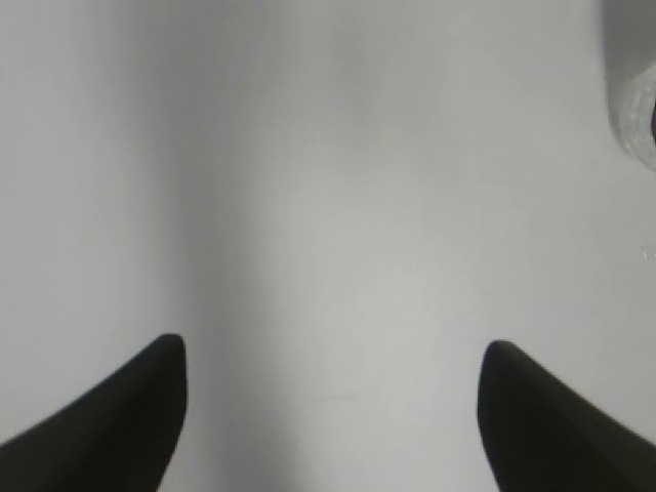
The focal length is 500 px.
Is the fingertip distance to the bottle located at (632, 92) shorter than 0.14 m? (yes/no)
Answer:
no
